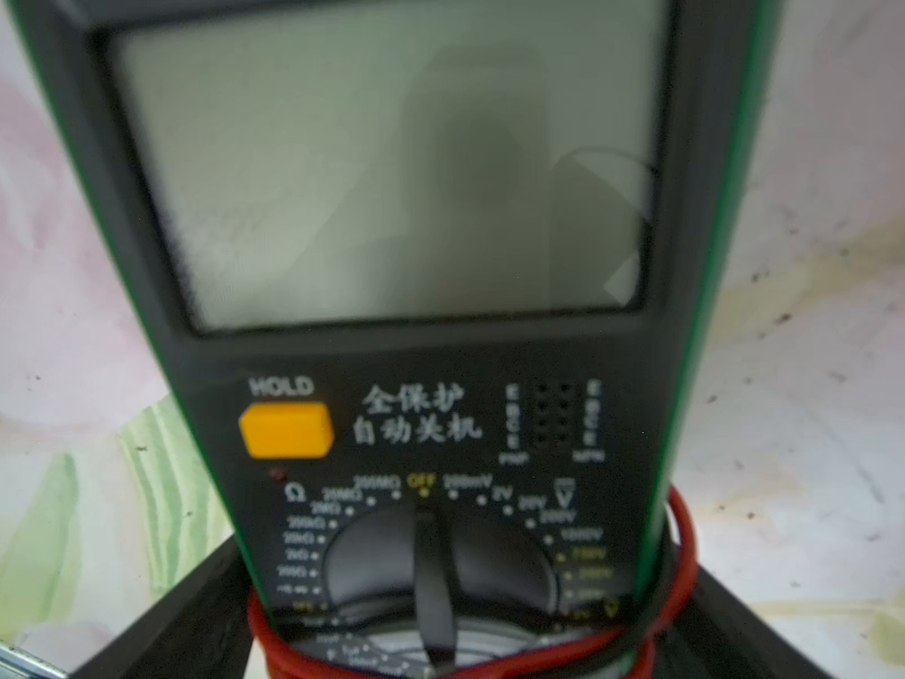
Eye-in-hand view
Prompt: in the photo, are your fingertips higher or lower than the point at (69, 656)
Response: The fingertips are higher in the photo.

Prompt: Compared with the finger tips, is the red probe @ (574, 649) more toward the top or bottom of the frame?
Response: The red probe @ (574, 649) is closer to the bottom edge than the finger tips.

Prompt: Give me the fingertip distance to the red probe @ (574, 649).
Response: I'd put it at 3.6 centimetres.

